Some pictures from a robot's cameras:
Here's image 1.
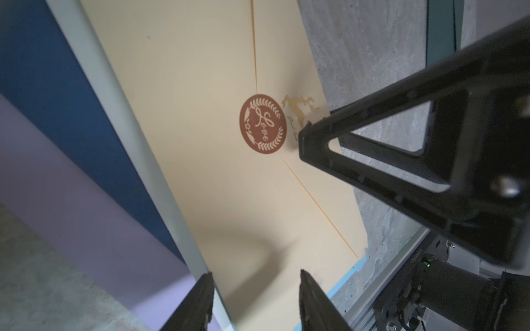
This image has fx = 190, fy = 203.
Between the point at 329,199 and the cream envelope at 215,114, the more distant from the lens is the point at 329,199.
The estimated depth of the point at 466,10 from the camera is 269 mm.
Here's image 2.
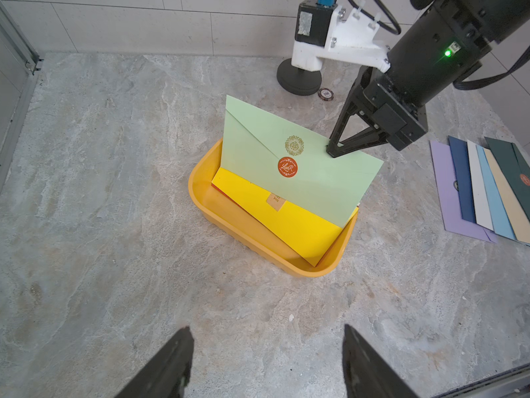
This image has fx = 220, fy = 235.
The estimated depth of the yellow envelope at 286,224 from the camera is 353 mm.
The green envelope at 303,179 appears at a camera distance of 325 mm.
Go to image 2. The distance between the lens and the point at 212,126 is 438 mm.
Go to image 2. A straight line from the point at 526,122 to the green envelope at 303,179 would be 675 mm long.
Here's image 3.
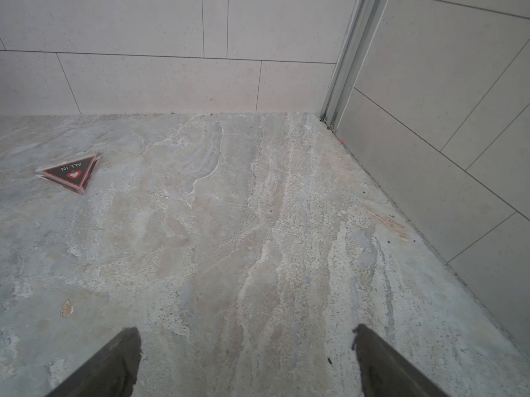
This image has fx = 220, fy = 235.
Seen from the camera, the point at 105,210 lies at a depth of 223 mm.
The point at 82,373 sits 60 mm from the camera.
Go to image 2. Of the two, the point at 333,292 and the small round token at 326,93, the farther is the small round token at 326,93.
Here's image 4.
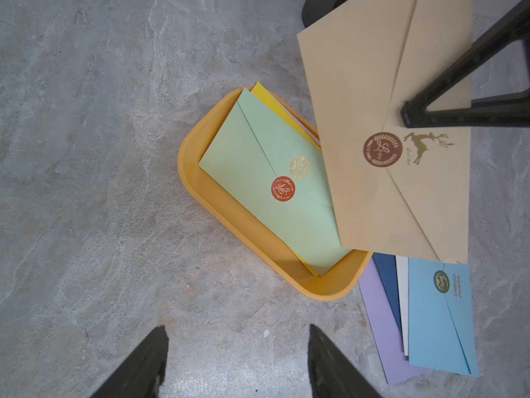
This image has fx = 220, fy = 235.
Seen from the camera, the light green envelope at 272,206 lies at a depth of 293 mm.
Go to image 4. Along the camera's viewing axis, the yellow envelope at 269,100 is 270 mm out.
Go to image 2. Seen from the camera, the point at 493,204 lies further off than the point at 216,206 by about 77 mm.
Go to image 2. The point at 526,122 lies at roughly 560 mm from the camera.
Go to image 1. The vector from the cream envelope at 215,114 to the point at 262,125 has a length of 28 mm.
